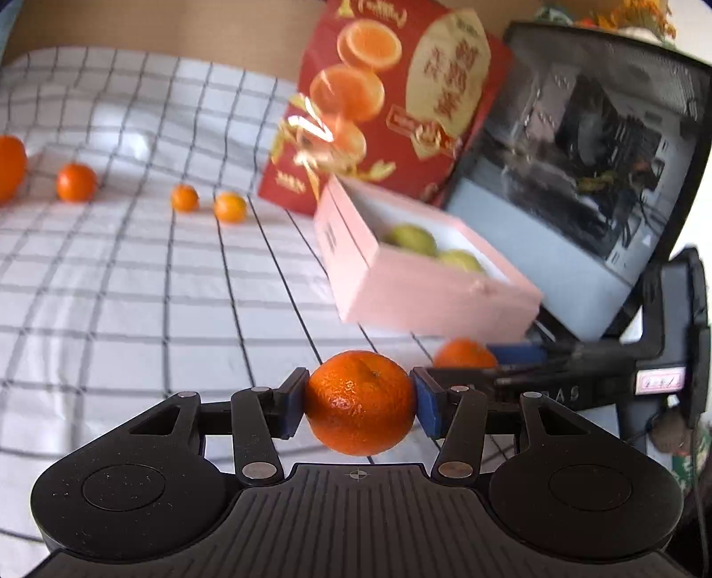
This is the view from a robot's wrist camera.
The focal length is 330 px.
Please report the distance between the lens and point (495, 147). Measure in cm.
47.5 centimetres.
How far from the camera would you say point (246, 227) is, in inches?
12.8 inches.
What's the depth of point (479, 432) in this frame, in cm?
7.4 centimetres.
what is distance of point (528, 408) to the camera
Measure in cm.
8.0 centimetres.
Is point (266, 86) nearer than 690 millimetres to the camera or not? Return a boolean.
True
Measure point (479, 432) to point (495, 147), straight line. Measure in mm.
523 millimetres.
